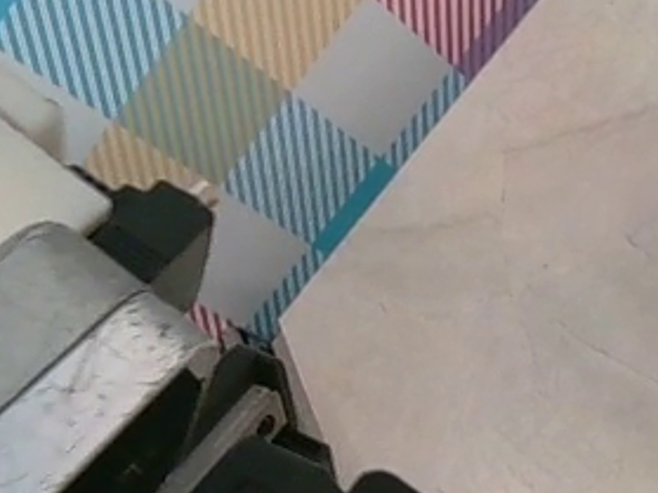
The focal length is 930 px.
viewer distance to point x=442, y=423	48.1 centimetres
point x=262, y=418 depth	16.5 centimetres
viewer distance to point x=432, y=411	49.1 centimetres
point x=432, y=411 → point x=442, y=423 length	1.2 centimetres
